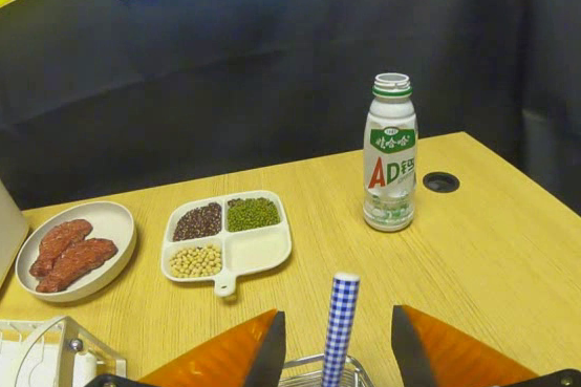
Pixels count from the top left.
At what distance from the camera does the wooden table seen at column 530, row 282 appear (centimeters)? 28.4 centimeters or so.
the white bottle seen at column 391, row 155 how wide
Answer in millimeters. Looks like 52 millimeters.
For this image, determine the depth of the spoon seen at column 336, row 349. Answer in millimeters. 130 millimeters or so.
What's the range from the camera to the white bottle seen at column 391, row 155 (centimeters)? Close to 32.0 centimeters.
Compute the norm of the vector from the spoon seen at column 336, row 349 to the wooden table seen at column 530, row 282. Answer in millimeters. Just about 244 millimeters.
